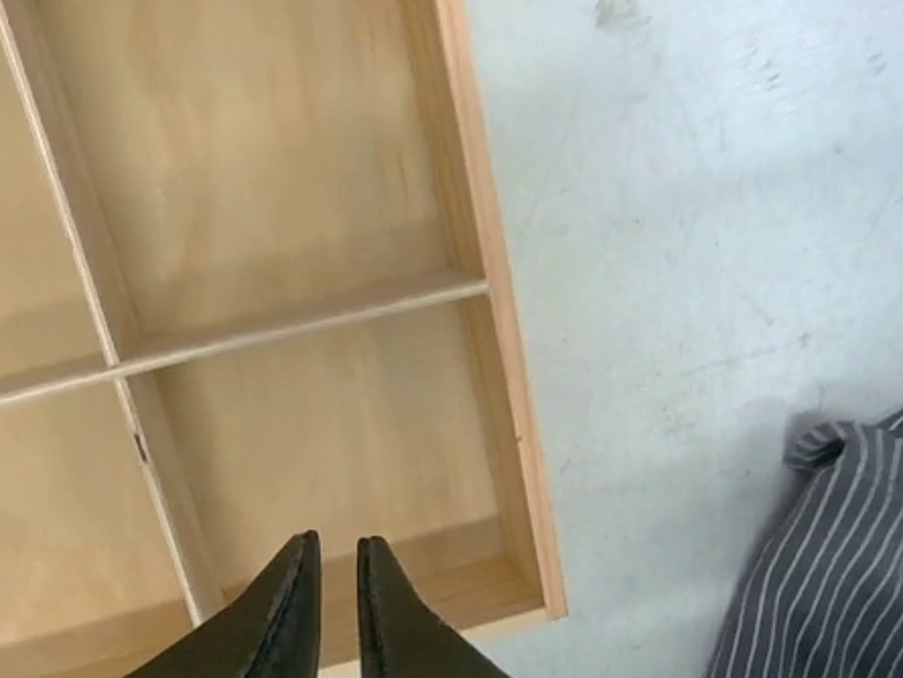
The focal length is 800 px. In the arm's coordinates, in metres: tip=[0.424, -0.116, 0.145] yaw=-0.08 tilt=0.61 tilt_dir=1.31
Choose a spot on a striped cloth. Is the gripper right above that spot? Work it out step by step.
Striped cloth: pixel (857, 597)
Spot straight below the gripper: (312, 399)
Error right in the image: about 0.221 m
Error up in the image: about -0.087 m
Image right, in the arm's axes = (cos(yaw), sin(yaw)) = (cos(-0.08), sin(-0.08)) = (0.997, -0.080)
Image up, in the arm's axes = (-sin(yaw), cos(yaw)) = (0.080, 0.997)
Move = error right * image right + error up * image up = 0.221 * (0.997, -0.080) + (-0.087) * (0.080, 0.997) = (0.213, -0.104) m
Target = tip + move = (0.424, -0.116) + (0.213, -0.104) = (0.637, -0.220) m
Distance to move = sqrt(0.213^2 + (-0.104)^2) = 0.237 m
Lined up (within 0.02 m)? 0.237 >= 0.02, so no
